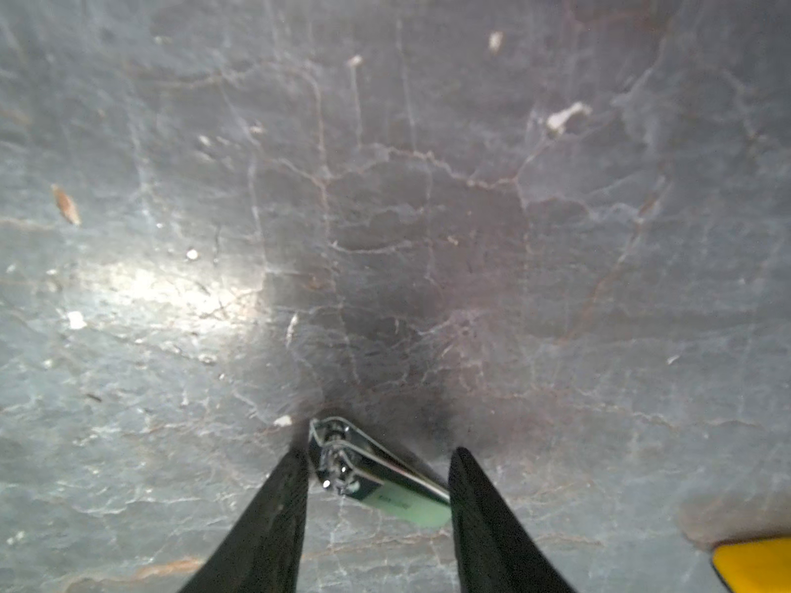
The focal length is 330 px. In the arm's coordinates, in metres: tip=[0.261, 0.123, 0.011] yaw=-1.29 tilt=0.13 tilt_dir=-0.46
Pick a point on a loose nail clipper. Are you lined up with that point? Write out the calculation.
Loose nail clipper: at (376, 486)
Going straight down, the gripper lands at: (382, 478)
Gap right in the image ≈ -0.002 m
Gap up in the image ≈ 0.000 m
Image right, in the arm's axes = (cos(yaw), sin(yaw)) = (cos(-1.29), sin(-1.29)) = (0.277, -0.961)
Image up, in the arm's axes = (-sin(yaw), cos(yaw)) = (0.961, 0.277)
Move = gap right × image right + gap up × image up = -0.002 × (0.277, -0.961) + 0.000 × (0.961, 0.277) = (-0.001, 0.002) m
Target = tip + move = (0.261, 0.123) + (-0.001, 0.002) = (0.260, 0.125) m
Distance to move = √((-0.001)² + 0.002²) = 0.002 m
Lined up (within 0.02 m)? 0.002 < 0.02, so yes
